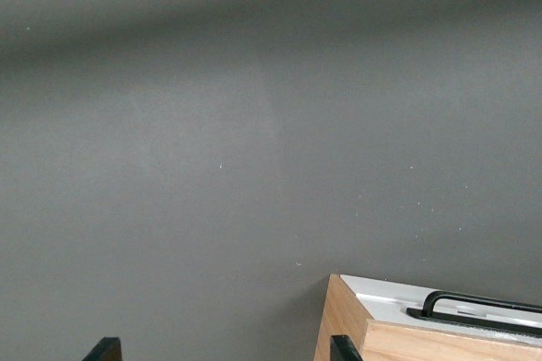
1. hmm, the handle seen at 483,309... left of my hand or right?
Right
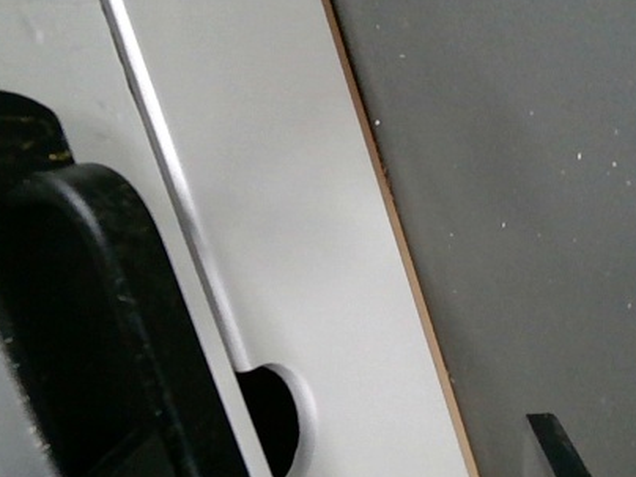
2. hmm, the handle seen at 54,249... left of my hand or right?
Left
